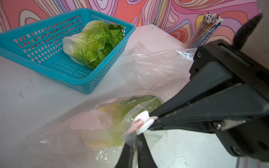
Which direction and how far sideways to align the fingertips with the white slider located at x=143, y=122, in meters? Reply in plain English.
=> Approximately 0.007 m to the right.
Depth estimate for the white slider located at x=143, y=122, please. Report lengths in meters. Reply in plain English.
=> 0.083 m or so.
